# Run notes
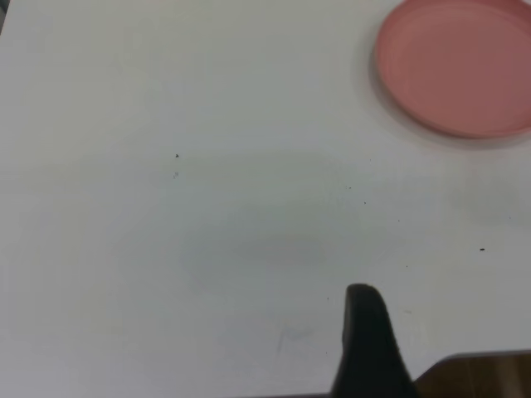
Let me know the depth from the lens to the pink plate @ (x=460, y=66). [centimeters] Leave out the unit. 52.9
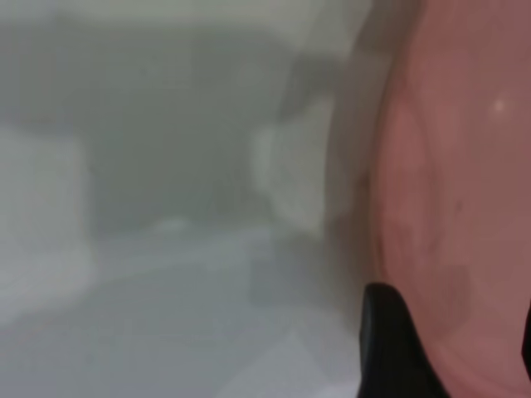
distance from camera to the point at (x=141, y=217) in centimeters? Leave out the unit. 15.1
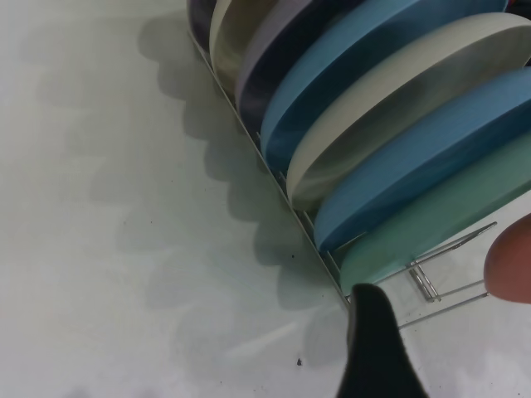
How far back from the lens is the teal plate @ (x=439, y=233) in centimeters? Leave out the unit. 24.6
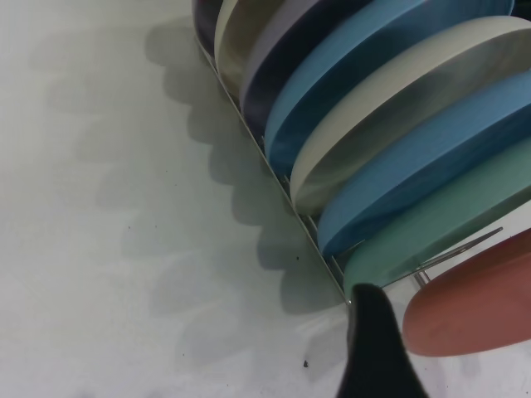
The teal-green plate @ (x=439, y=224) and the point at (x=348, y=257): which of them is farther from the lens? point at (x=348, y=257)
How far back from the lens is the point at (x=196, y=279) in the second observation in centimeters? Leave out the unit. 15.8
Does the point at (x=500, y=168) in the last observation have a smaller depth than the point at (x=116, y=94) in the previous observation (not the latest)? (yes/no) yes
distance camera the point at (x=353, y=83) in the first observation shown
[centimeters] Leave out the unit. 52.8
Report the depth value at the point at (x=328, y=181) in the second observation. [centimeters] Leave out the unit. 16.5
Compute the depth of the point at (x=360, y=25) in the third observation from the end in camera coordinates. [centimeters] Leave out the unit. 16.1
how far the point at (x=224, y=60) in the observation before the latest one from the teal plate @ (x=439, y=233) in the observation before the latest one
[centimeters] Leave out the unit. 18.8
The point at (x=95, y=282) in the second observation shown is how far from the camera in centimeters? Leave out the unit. 15.0
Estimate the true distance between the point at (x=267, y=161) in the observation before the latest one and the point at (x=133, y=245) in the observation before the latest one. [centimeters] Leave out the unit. 10.1
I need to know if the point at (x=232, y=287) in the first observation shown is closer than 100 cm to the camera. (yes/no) yes
